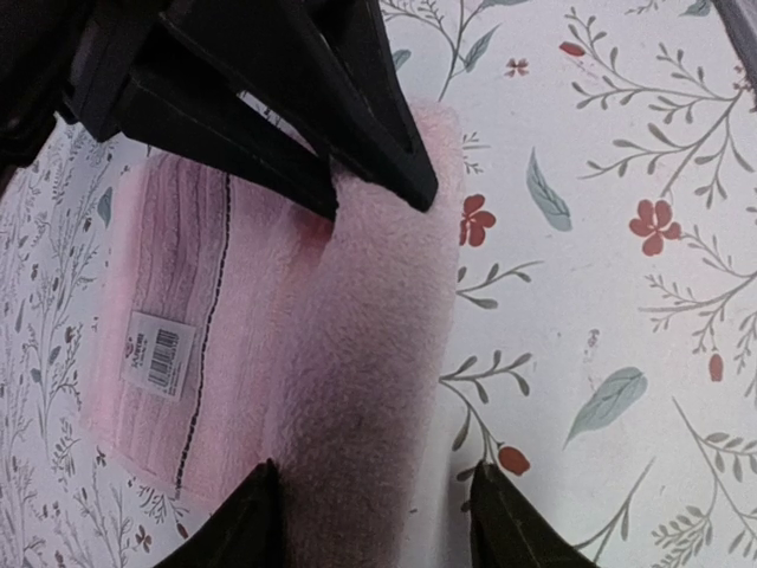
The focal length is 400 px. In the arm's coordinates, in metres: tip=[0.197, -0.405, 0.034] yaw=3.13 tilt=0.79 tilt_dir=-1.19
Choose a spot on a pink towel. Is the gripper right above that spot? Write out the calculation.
Pink towel: at (322, 320)
Going straight down, the gripper lands at: (376, 482)
Gap right in the picture ≈ -0.006 m
Gap up in the picture ≈ 0.040 m
Picture right, in the arm's axes = (cos(yaw), sin(yaw)) = (cos(3.13), sin(3.13)) = (-1.000, 0.012)
Picture up, in the arm's axes = (-sin(yaw), cos(yaw)) = (-0.012, -1.000)
Move = gap right · picture right + gap up · picture up = -0.006 · (-1.000, 0.012) + 0.040 · (-0.012, -1.000) = (0.006, -0.040) m
Goal = tip + move = (0.197, -0.405) + (0.006, -0.040) = (0.203, -0.445) m
Distance to move = √(0.006² + (-0.040)²) = 0.040 m
Lined up (within 0.02 m)? 0.040 ≥ 0.02, so no
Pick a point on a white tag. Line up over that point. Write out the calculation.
White tag: at (159, 343)
Going straight down, the gripper lands at: (376, 482)
Gap right in the picture ≈ -0.119 m
Gap up in the picture ≈ 0.041 m
Picture right, in the arm's axes = (cos(yaw), sin(yaw)) = (cos(3.13), sin(3.13)) = (-1.000, 0.012)
Picture up, in the arm's axes = (-sin(yaw), cos(yaw)) = (-0.012, -1.000)
Move = gap right · picture right + gap up · picture up = -0.119 · (-1.000, 0.012) + 0.041 · (-0.012, -1.000) = (0.119, -0.042) m
Goal = tip + move = (0.197, -0.405) + (0.119, -0.042) = (0.316, -0.447) m
Distance to move = √(0.119² + (-0.042)²) = 0.126 m
Lined up before moving (within 0.02 m)? 0.126 ≥ 0.02, so no
